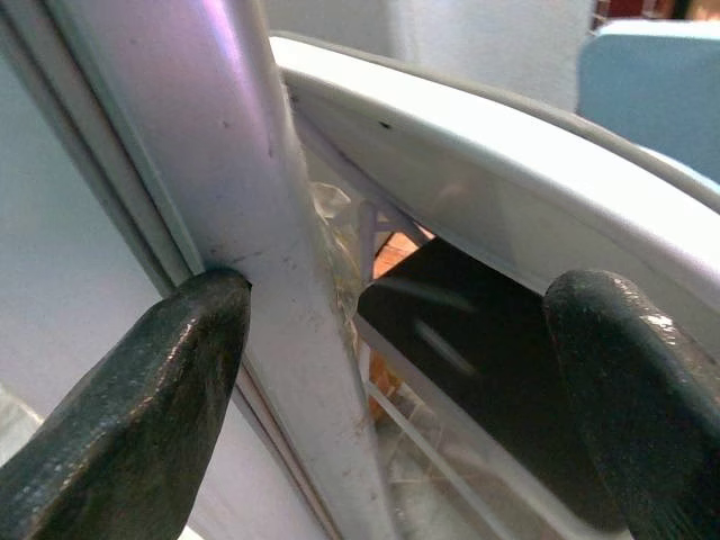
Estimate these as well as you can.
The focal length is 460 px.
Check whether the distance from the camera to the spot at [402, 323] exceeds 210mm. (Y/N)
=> Y
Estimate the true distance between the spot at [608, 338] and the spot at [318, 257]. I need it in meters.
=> Approx. 0.069m
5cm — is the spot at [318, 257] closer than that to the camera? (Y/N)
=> N
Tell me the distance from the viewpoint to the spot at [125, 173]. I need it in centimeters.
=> Approx. 8.6cm
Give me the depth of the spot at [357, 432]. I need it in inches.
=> Approx. 7.9in
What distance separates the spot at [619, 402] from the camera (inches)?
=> Approx. 2.9in
